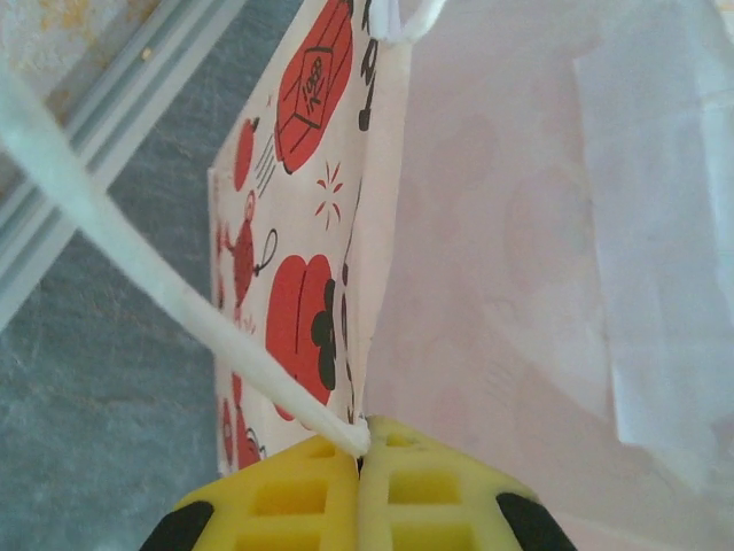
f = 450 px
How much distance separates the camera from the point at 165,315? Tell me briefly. About 12.6 inches.
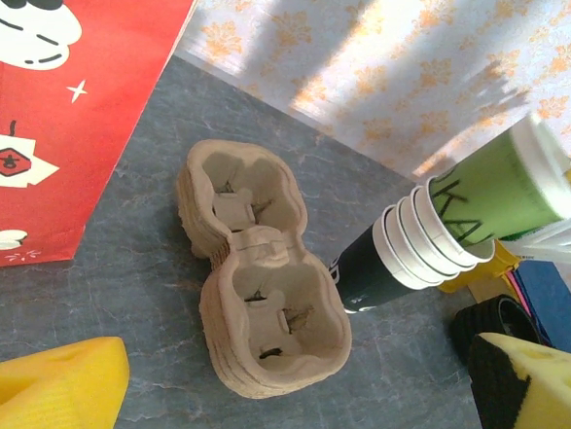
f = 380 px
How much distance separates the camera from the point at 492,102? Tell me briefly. About 23.7 inches.
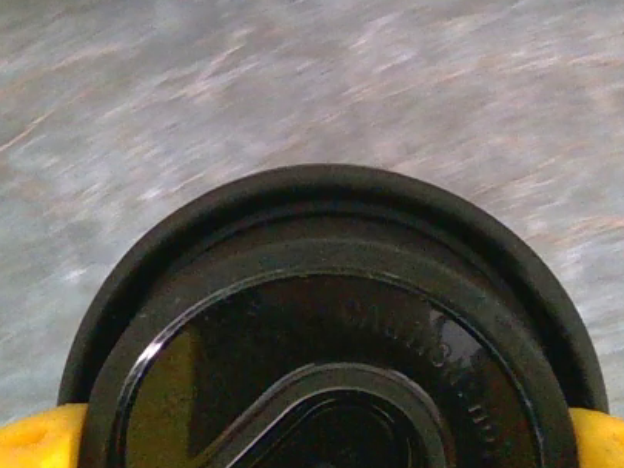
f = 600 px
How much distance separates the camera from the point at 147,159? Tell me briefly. About 8.2 inches.
